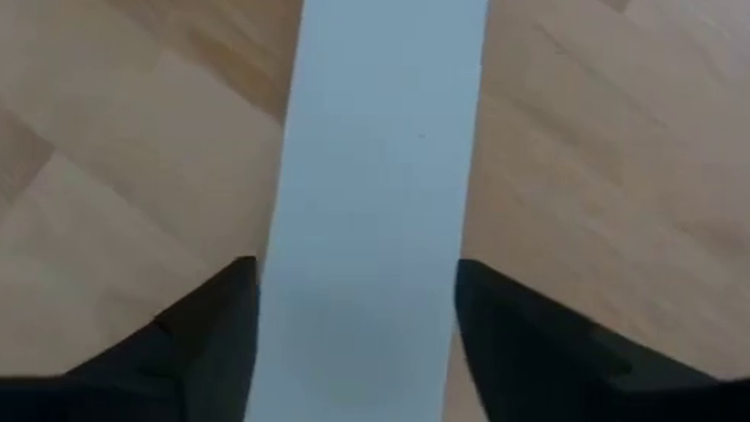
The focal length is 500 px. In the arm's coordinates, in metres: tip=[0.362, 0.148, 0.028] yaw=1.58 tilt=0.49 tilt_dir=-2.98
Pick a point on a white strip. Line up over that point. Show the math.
White strip: pixel (363, 249)
Spot straight below the gripper: (354, 275)
Gap right in the image ~ 0.003 m
Gap up in the image ~ 0.007 m
Image right, in the arm's axes = (cos(yaw), sin(yaw)) = (cos(1.58), sin(1.58)) = (-0.009, 1.000)
Image up, in the arm's axes = (-sin(yaw), cos(yaw)) = (-1.000, -0.009)
Move = gap right * image right + gap up * image up = 0.003 * (-0.009, 1.000) + 0.007 * (-1.000, -0.009) = (-0.007, 0.003) m
Target = tip + move = (0.362, 0.148) + (-0.007, 0.003) = (0.355, 0.151) m
Length of the move = sqrt((-0.007)**2 + 0.003**2) = 0.008 m
Lined up already (within 0.02 m)? 0.008 < 0.02, so yes
